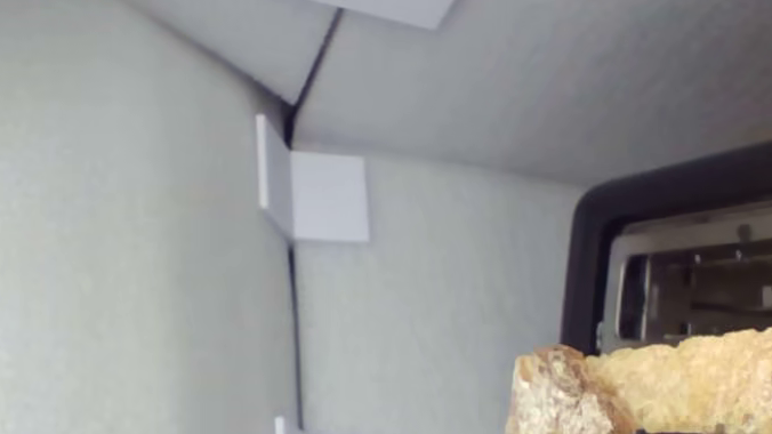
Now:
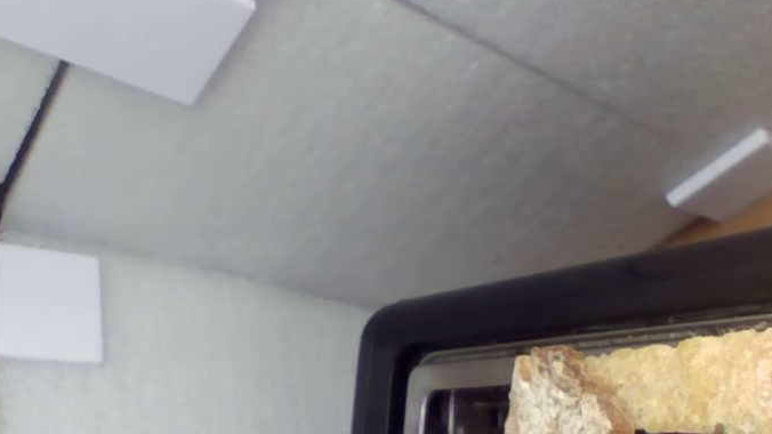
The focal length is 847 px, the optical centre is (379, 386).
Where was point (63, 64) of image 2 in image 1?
[340, 10]
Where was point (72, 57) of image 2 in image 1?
[347, 4]
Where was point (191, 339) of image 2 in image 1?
[435, 221]
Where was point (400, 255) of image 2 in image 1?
[616, 136]
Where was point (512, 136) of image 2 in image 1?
[717, 23]
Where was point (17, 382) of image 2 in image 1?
[311, 258]
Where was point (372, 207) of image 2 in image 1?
[589, 96]
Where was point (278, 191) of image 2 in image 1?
[506, 90]
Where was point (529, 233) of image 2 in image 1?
[740, 108]
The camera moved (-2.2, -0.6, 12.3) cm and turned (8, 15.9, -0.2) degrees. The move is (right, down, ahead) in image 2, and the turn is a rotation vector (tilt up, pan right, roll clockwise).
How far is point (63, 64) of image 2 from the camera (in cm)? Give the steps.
Same point in image 1: (340, 10)
Lens distortion: small
With the camera's turn undone = (340, 10) rotated by (-8, -15.9, 0.2) degrees = (104, 129)
Shift in y = 129 - 64 = 65 px
Pixels from centre = 129 - 386 = -257 px
Depth = (focal length × move down - pixels from centre × move ahead) / shift = (847 × (-0.6) - (-257) × 12.3) / 65 = (-508.2 - (-3161.1)) / 65 = 2652.9 / 65 = 40.8 cm
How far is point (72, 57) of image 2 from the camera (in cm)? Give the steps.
Same point in image 1: (347, 4)
Lens distortion: small
With the camera's turn undone = (347, 4) rotated by (-8, -15.9, 0.2) degrees = (112, 124)
Shift in y = 124 - 57 = 67 px
Pixels from centre = 124 - 386 = -262 px
Depth = (focal length × move down - pixels from centre × move ahead) / shift = (847 × (-0.6) - (-262) × 12.3) / 67 = (-508.2 - (-3222.6)) / 67 = 2714.4 / 67 = 40.5 cm
